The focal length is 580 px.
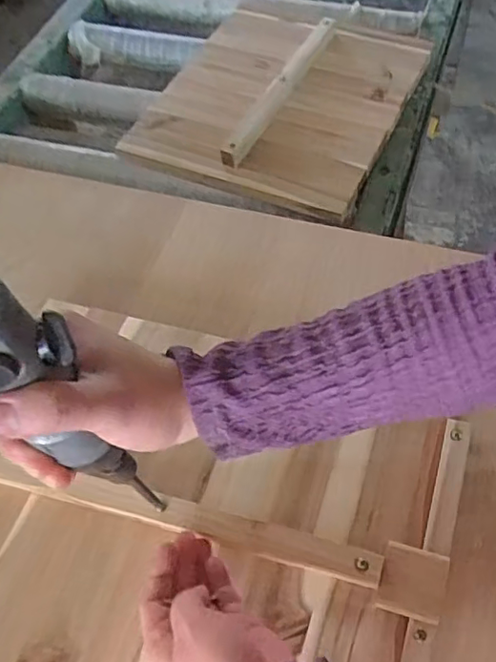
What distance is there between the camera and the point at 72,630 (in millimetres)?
424

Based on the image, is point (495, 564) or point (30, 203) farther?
point (30, 203)

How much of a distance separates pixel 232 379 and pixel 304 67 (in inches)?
29.49

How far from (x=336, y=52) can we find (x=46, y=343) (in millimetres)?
828

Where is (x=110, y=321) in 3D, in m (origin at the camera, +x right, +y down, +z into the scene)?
(-0.128, -0.007, 0.581)

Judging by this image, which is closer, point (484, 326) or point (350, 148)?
point (484, 326)

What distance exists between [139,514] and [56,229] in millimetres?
386

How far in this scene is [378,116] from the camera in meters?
0.846

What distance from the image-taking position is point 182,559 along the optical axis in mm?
403

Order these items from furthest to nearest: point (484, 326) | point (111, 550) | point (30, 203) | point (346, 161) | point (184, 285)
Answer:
point (346, 161), point (30, 203), point (184, 285), point (111, 550), point (484, 326)

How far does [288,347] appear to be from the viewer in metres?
0.314

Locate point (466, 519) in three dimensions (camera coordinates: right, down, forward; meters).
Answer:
(0.176, 0.152, 0.436)

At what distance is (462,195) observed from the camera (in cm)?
175.9

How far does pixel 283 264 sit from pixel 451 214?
1.289 metres

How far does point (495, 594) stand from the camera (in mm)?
406

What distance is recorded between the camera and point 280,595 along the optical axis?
41.2 cm

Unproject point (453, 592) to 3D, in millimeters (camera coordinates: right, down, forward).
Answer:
(157, 201, 413)

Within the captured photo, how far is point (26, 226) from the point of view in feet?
2.344

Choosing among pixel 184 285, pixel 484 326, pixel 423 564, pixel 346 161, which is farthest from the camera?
pixel 346 161

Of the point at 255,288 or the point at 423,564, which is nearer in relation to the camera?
the point at 423,564

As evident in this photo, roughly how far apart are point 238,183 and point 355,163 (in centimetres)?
16.2

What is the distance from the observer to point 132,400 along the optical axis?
0.889ft

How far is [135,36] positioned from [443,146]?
3.806 feet
